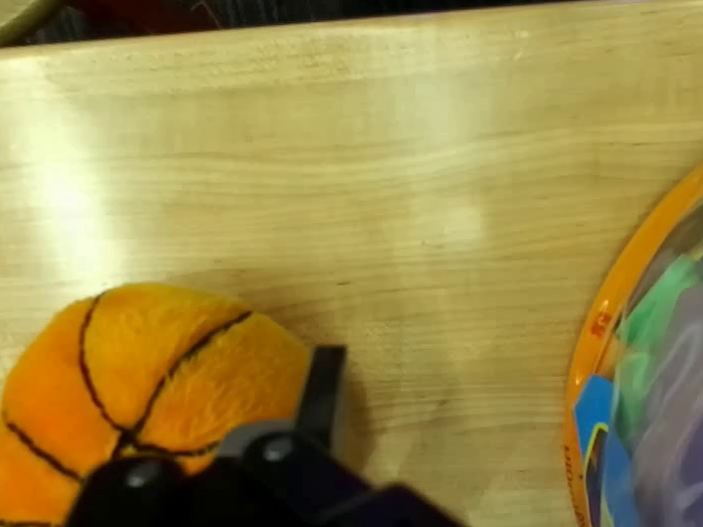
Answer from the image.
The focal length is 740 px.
The camera depth at the spot at pixel (481, 511) is 325 millimeters.
Taking the spot at pixel (132, 290) as the reference, the spot at pixel (342, 313) is farther away by 49 millimeters.
Depth-wise, of the spot at pixel (632, 35) and the spot at pixel (232, 272), the nearer is the spot at pixel (632, 35).
